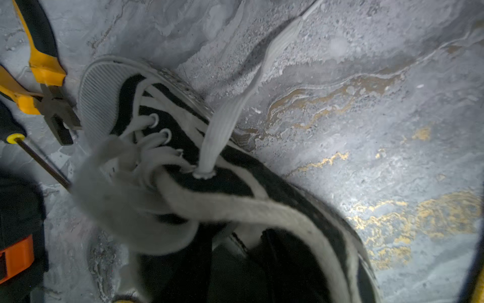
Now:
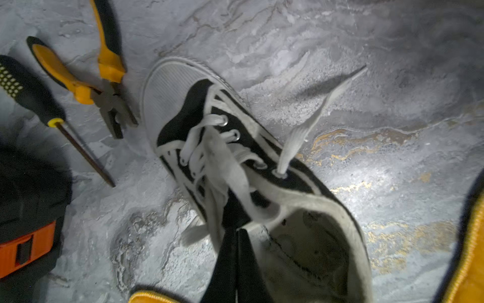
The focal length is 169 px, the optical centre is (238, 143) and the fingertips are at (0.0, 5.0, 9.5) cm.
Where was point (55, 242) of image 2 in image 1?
[36, 256]
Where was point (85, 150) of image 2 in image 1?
[47, 162]
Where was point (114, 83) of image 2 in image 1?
[53, 87]
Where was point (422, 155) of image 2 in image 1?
[414, 103]
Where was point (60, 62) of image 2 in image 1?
[12, 77]
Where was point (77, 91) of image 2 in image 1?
[20, 101]
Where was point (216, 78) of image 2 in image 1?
[145, 69]
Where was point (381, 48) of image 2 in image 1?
out of view
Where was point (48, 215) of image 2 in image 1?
[18, 232]
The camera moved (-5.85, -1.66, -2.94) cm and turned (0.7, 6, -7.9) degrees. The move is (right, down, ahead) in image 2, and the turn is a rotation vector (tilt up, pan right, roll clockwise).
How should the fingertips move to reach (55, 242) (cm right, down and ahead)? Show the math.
Same point in image 1: (36, 256)
Lens distortion: small
With the camera's turn undone = (36, 256) rotated by (-0.7, -6, 7.9) degrees = (-33, 242)
Shift in x = -33 − 55 = -88 px
Pixels from centre = -33 − 238 = -271 px
Depth = (focal length × move right − pixels from centre × move ahead) / shift = (169 × (-5.85) − (-271) × (-2.94)) / (-88) = (-988.65 − 796.74) / (-88) = -1785.39 / (-88) = 20.3 cm
Right of the camera ≈ -22.0 cm
Down from the camera ≈ 11.2 cm
Offset = (right, down, depth) − fingertips = (-22.0, 11.2, 20.3) − (0.0, 5.0, 9.5) = (-22.0, 6.2, 10.8) cm
If I closed now, would that point be between the fingertips? no
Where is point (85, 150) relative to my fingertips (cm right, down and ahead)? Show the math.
Same point in image 1: (47, 162)
Lens distortion: small
With the camera's turn undone = (47, 162) rotated by (-0.7, -6, 7.9) degrees = (0, 135)
Shift in x = 0 − 85 = -85 px
Pixels from centre = 0 − 238 = -238 px
Depth = (focal length × move right − pixels from centre × move ahead) / shift = (169 × (-5.85) − (-238) × (-2.94)) / (-85) = (-988.65 − 699.72) / (-85) = -1688.37 / (-85) = 19.9 cm
Right of the camera = (x − centre x) × depth / focal length = (85 − 238) × 19.9 / 169 = -18.0 cm
Down from the camera = (y − centre y) × depth / focal length = (150 − 143) × 19.9 / 169 = 0.8 cm
Offset = (right, down, depth) − fingertips = (-18.0, 0.8, 19.9) − (0.0, 5.0, 9.5) = (-18.0, -4.2, 10.4) cm
If I closed now, would that point be between the fingertips? no
